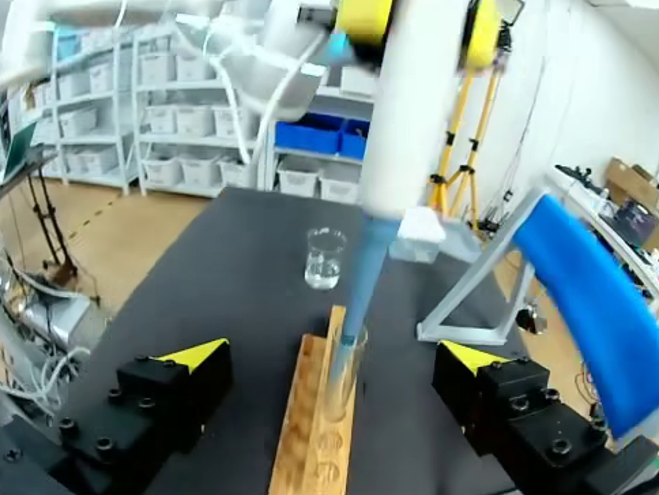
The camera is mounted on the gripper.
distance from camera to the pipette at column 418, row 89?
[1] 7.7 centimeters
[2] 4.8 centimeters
1
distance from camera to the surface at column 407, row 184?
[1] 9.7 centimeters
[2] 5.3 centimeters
1
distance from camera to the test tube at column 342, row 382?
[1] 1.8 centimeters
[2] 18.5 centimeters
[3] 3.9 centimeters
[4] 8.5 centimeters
2
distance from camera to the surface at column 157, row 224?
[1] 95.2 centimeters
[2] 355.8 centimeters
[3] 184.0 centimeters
3
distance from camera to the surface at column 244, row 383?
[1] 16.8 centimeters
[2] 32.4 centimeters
2
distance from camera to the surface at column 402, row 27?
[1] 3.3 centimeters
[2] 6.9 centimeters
2
